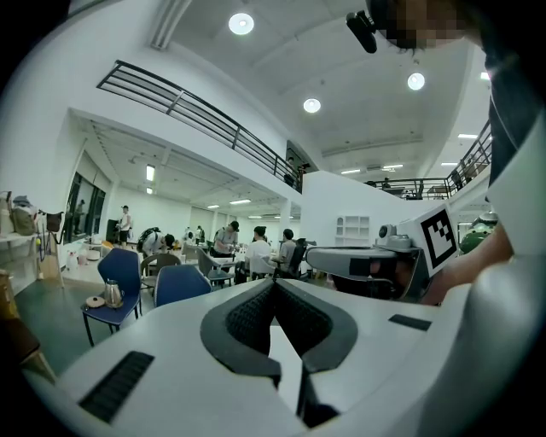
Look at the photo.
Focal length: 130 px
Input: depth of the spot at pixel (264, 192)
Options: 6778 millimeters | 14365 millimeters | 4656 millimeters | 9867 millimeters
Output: 4656 millimeters
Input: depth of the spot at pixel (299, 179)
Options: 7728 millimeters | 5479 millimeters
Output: 5479 millimeters
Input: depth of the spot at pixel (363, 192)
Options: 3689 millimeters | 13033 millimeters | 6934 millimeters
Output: 3689 millimeters
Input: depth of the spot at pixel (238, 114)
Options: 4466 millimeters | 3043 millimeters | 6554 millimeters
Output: 3043 millimeters
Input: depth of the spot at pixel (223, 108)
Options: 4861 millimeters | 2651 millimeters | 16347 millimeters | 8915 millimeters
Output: 2651 millimeters
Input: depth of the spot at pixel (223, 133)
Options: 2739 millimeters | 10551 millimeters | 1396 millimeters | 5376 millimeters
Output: 2739 millimeters
